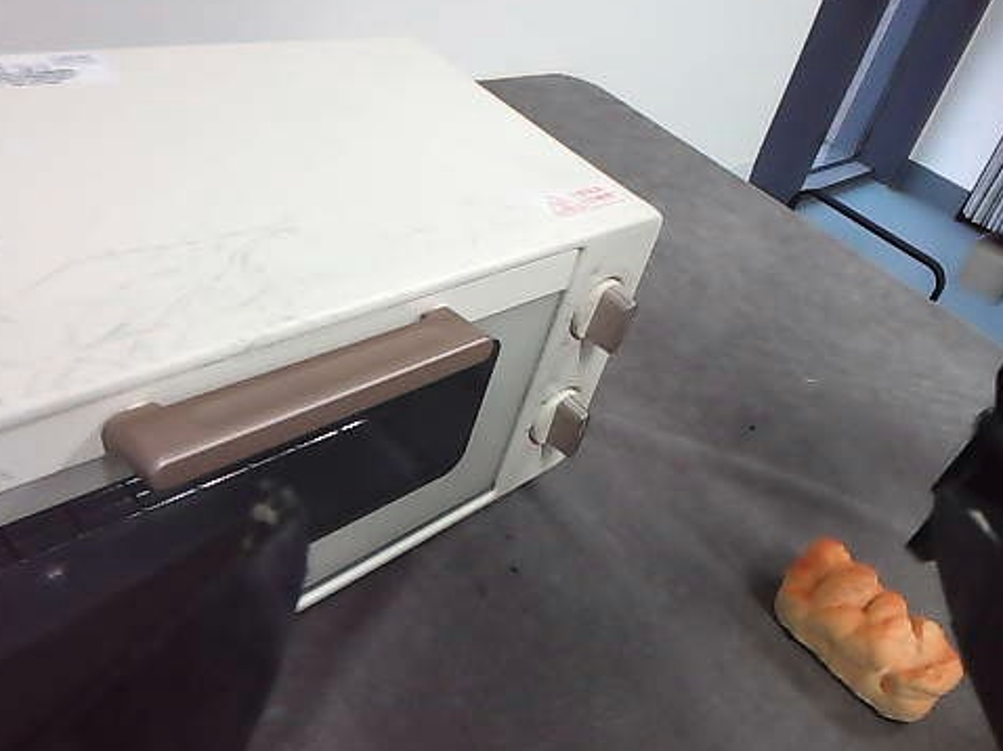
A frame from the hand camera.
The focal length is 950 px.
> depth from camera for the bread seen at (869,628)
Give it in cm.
Approximately 52.4 centimetres
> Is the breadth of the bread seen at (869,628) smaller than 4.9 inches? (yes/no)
Yes
